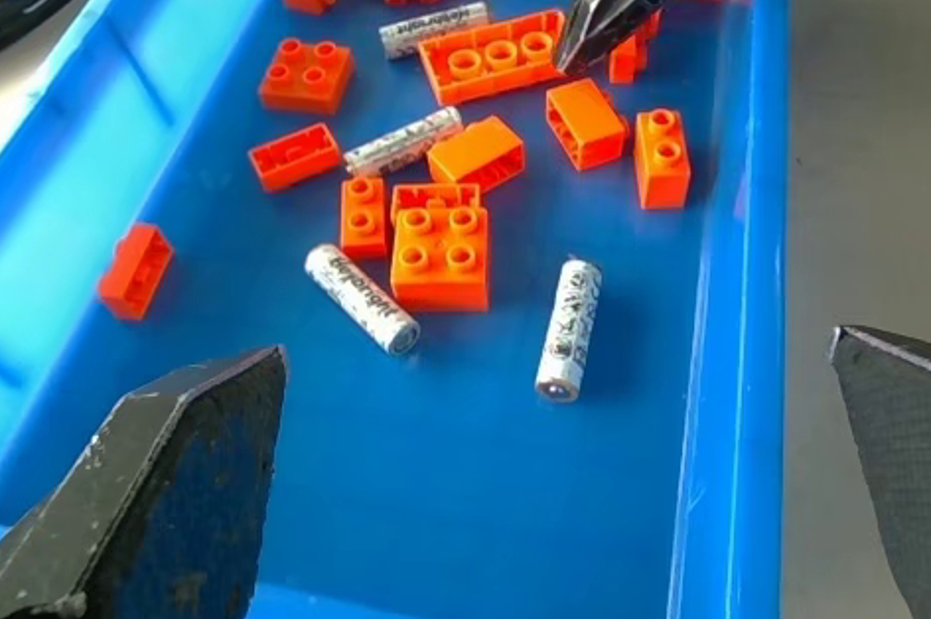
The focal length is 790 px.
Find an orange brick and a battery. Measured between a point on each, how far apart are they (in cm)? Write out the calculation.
Orange brick: pixel (663, 170), depth ≈ 25.8 cm
Battery: pixel (393, 328), depth ≈ 24.2 cm
Difference in the image plane ≈ 10.1 cm
Depth difference = 25.8 - 24.2 = 1.6 cm
Total distance = √(difference in the image plane² + depth difference²) = √(10.1² + 1.6²) = 10.2 cm
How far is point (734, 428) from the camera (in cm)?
17.8
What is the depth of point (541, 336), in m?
0.250
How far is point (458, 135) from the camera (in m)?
0.279
